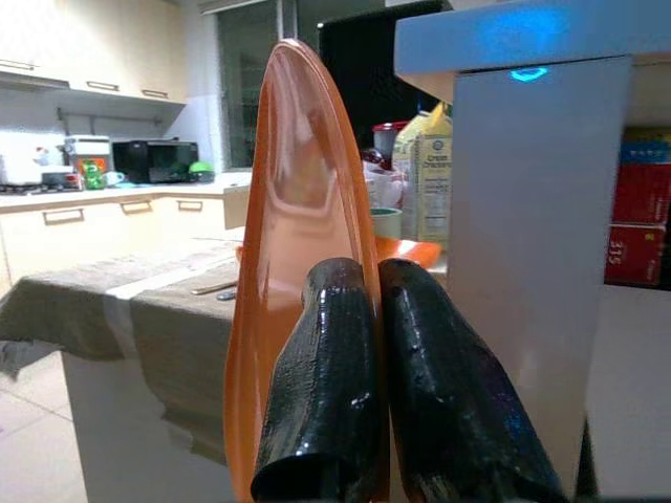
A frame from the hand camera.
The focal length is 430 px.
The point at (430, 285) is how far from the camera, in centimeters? Looks like 7.8 centimeters.
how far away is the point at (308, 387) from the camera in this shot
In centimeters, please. I'd estimate 5.9 centimeters.
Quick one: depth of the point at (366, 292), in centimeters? Its depth is about 7.8 centimeters.
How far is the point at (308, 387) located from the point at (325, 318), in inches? ~0.5 inches
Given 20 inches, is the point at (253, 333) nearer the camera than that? Yes
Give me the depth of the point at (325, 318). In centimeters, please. 6.9 centimeters from the camera.
